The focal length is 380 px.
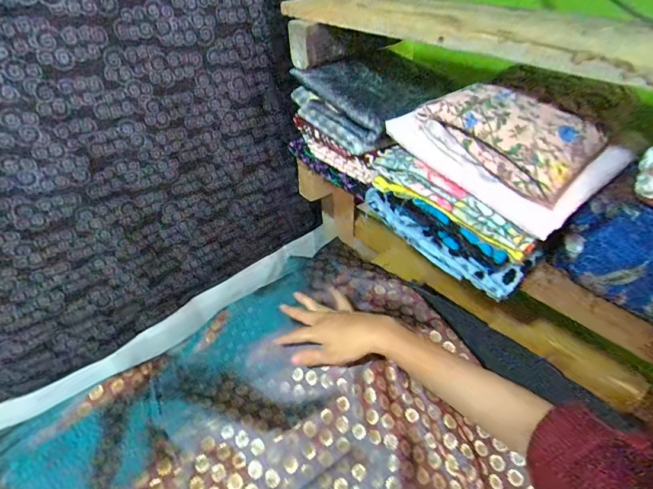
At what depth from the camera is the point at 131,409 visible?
0.489 meters

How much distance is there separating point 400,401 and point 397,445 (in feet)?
0.181

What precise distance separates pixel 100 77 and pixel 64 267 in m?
0.260

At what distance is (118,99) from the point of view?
47.5 cm

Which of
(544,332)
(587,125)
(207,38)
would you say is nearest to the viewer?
(587,125)

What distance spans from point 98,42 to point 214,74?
15.1 cm

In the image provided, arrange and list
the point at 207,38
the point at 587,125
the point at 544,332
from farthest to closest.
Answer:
the point at 544,332 > the point at 207,38 > the point at 587,125

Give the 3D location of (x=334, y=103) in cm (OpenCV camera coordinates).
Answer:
(1.0, -18.3, 48.7)

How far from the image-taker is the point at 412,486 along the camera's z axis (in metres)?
0.422

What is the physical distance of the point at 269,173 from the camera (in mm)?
693

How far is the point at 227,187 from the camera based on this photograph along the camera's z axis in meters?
0.653

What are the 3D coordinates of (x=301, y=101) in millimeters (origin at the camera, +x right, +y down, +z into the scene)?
(-37, -209, 549)

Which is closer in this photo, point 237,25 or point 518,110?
point 518,110

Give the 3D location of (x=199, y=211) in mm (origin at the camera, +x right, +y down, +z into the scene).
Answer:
(-214, -56, 633)

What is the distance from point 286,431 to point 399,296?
0.247m

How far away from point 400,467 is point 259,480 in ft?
0.533

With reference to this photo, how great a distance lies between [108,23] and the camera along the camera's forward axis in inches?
17.07

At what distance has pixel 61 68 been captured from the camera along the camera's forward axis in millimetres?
421

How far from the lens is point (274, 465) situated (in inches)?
17.40

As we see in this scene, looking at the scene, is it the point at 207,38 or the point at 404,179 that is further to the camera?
the point at 207,38

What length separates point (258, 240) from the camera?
29.70 inches

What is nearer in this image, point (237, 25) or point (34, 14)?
point (34, 14)

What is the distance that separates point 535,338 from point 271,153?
0.538 metres
